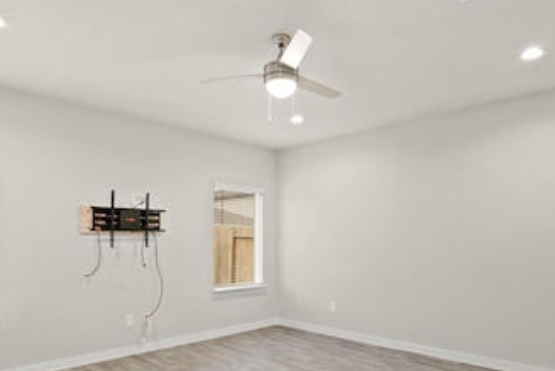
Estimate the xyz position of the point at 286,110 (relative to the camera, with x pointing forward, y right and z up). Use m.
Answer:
(4.64, 0.11, 0.76)

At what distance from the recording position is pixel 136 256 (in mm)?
4709

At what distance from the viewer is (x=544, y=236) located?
12.5ft

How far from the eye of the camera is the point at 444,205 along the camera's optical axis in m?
4.51

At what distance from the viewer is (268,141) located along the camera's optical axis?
19.3ft

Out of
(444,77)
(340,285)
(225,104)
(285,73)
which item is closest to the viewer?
(285,73)

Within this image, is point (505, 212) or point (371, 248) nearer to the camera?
point (505, 212)

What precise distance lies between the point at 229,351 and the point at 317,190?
2.42 metres

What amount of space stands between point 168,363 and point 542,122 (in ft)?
14.2

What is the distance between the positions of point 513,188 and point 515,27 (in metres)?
1.79

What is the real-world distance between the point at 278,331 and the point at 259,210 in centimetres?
174

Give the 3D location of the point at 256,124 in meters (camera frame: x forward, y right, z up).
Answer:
(5.10, -0.23, 0.68)

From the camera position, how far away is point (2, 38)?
3119 millimetres

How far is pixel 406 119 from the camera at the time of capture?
16.0 feet

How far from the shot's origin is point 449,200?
4.48 metres

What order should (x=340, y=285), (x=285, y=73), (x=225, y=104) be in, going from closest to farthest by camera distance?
(x=285, y=73), (x=225, y=104), (x=340, y=285)

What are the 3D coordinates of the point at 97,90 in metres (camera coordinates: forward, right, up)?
(4.10, -1.65, 0.84)

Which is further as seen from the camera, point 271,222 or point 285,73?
point 271,222

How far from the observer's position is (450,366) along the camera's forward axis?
13.1ft

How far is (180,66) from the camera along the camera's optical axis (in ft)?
11.6

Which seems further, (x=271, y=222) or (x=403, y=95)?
(x=271, y=222)

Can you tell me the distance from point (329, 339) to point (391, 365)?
3.94 feet

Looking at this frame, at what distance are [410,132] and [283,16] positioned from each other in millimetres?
2684
